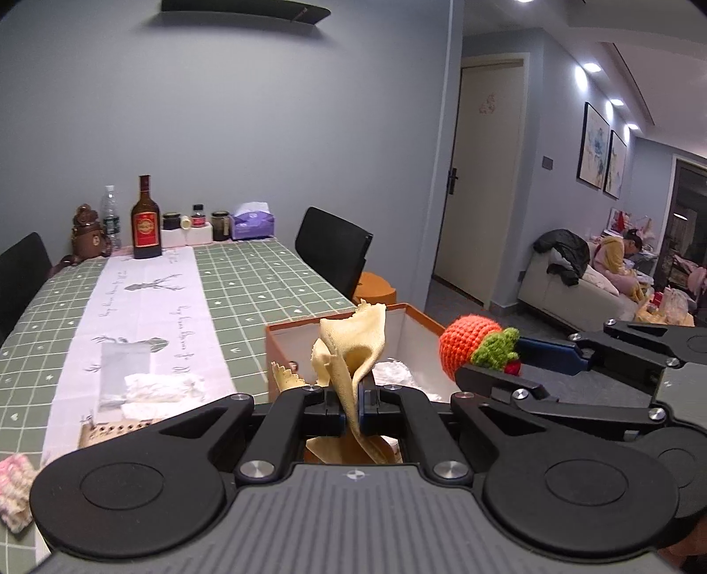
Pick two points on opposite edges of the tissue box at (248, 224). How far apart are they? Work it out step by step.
True span ≈ 15.0 cm
Edge pixels: (231, 226), (274, 223)
Apparent span = √((274 - 231)² + (226 - 223)²) = 43 px
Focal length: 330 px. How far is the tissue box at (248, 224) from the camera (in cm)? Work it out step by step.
Distance from the camera = focal length × true span / apparent span = 330 × 15.0 / 43 = 115.1 cm
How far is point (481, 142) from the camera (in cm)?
243.8
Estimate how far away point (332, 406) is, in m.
0.10
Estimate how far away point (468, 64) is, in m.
2.33
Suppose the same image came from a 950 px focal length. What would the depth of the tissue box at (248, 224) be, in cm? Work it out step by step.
Distance from the camera = focal length × true span / apparent span = 950 × 15.0 / 43 = 331.4 cm
